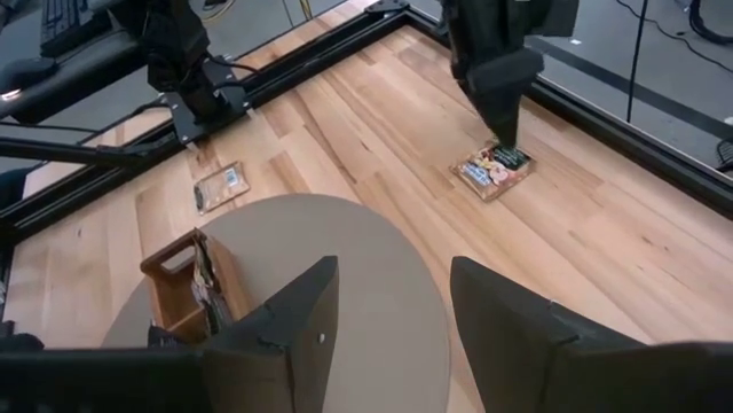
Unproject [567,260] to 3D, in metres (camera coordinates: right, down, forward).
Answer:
(0.187, 0.048, 0.337)

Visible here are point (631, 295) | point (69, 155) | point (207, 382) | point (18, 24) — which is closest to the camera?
point (207, 382)

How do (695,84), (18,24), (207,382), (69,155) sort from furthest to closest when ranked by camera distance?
(695,84) → (18,24) → (69,155) → (207,382)

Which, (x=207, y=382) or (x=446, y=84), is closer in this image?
(x=207, y=382)

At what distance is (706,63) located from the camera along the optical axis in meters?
1.508

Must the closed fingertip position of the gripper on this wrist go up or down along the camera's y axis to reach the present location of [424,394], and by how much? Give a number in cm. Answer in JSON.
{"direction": "down", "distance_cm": 13.4}

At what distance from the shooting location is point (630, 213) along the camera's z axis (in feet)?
1.141

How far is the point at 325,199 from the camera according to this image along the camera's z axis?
456 millimetres

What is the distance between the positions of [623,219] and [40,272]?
72.6 centimetres

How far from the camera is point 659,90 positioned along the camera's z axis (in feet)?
4.918

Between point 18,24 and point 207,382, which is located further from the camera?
point 18,24

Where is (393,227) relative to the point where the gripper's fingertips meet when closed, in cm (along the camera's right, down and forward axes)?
(2.3, 0.2, 29.7)

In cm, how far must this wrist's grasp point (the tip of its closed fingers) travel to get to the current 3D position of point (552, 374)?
5.4

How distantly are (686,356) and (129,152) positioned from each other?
2.196ft

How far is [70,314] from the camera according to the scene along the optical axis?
455 millimetres

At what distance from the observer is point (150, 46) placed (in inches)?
18.56

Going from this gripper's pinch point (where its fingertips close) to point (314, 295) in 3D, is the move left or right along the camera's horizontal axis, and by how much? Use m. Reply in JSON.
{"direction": "left", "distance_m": 0.021}

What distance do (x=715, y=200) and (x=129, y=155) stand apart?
2.357 feet

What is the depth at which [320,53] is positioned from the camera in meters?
0.644

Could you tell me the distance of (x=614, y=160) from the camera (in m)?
0.385

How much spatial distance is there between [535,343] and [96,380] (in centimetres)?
6.3

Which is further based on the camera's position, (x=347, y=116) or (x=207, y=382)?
(x=347, y=116)

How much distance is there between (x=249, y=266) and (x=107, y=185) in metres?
0.328

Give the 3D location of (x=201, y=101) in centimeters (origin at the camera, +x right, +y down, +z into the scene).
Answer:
(-24.9, -16.4, 56.5)

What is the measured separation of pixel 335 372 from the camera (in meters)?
0.333

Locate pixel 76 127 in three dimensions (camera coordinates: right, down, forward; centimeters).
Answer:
(-57.2, -16.1, 73.1)

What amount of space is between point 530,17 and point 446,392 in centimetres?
34.1
